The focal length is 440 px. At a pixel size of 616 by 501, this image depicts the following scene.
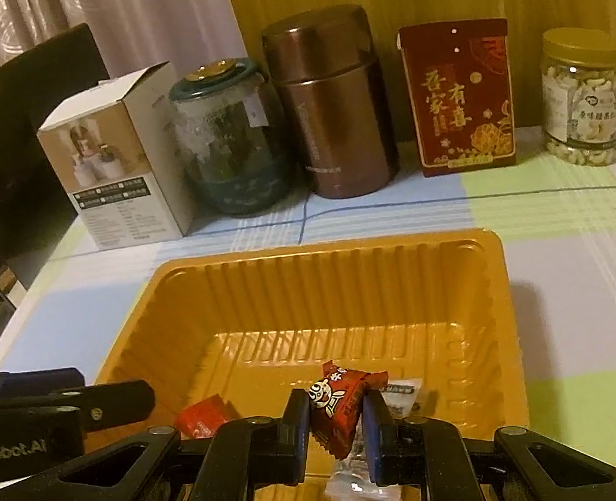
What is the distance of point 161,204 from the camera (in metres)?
0.482

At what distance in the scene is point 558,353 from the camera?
0.881ft

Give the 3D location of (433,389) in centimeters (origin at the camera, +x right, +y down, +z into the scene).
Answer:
(8.2, 9.1, 27.8)

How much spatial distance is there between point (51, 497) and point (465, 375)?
0.884 feet

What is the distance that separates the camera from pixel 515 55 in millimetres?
454

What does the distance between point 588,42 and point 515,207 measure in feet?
0.668

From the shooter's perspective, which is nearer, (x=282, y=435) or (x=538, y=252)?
(x=282, y=435)

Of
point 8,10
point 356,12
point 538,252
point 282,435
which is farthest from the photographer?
point 8,10

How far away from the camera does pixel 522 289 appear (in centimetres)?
32.1

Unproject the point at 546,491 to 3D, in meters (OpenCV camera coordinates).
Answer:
(0.039, 0.038, 0.057)

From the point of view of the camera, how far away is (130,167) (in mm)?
453

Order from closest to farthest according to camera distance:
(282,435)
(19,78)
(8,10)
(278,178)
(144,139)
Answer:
(282,435) → (144,139) → (278,178) → (19,78) → (8,10)

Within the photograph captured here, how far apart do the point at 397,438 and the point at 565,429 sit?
0.203 m

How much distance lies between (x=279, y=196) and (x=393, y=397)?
29.9cm

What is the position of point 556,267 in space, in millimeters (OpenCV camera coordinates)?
(202, 11, 327)

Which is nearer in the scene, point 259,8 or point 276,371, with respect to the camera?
point 276,371

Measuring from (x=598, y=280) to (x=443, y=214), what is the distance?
0.164 m

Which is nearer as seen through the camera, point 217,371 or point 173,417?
point 173,417

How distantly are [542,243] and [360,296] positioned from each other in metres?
0.171

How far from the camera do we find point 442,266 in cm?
29.7

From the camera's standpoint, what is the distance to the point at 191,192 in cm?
52.6

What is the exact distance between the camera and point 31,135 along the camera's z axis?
65.2 centimetres

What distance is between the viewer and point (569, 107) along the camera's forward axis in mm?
394
